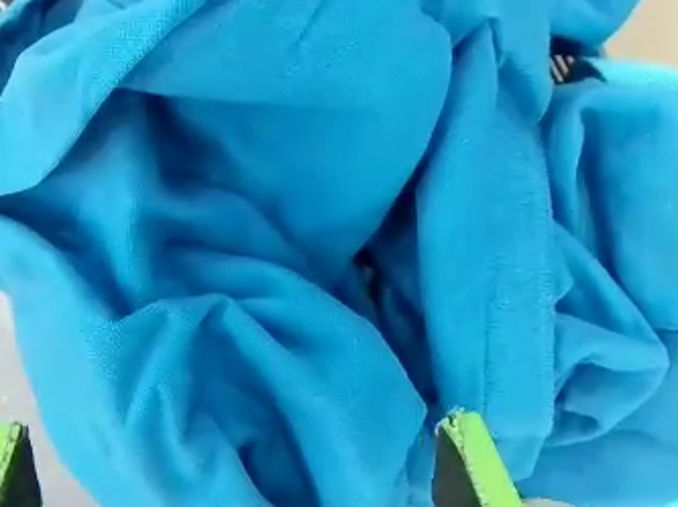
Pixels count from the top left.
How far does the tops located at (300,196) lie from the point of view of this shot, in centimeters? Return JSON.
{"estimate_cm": 19.3}

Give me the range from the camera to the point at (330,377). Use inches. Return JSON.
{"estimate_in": 7.2}

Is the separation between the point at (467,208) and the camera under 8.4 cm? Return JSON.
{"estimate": false}

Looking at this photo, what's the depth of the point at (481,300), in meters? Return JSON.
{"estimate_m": 0.200}

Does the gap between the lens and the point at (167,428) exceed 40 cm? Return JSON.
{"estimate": false}

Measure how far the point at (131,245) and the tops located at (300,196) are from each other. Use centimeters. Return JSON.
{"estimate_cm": 4.6}

